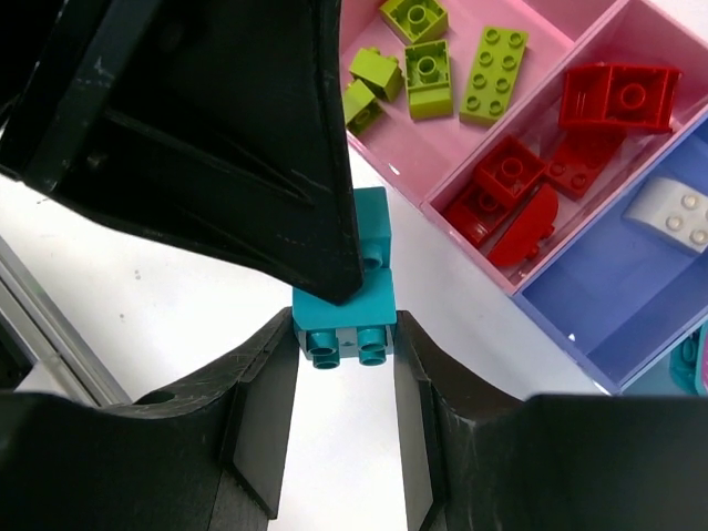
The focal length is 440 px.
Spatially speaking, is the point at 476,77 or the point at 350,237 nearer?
the point at 350,237

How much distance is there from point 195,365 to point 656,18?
401mm

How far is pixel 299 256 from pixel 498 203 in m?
0.21

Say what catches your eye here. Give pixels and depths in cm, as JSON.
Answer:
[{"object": "wide pink bin", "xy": [441, 161], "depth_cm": 32.4}, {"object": "blue bin", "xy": [603, 294], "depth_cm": 29.5}, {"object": "cyan bin", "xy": [690, 361], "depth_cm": 26.1}]

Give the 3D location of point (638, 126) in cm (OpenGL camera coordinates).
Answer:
(15.9, 7.7, -23.6)

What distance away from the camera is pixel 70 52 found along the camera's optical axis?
0.07 metres

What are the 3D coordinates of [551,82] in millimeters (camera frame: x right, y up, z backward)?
(115, 106, -247)

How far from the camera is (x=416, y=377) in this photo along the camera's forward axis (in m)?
0.09

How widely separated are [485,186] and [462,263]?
6.4 centimetres

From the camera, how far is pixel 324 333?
0.13m

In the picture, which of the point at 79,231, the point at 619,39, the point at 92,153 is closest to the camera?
the point at 92,153

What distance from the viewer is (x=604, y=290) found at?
0.29 m

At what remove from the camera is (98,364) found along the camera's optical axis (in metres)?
0.40

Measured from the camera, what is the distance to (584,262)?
0.30 metres

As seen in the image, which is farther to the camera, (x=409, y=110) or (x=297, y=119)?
(x=409, y=110)

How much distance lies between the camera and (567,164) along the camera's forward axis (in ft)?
0.93

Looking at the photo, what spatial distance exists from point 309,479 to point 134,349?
0.19 m

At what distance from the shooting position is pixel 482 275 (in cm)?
31.8
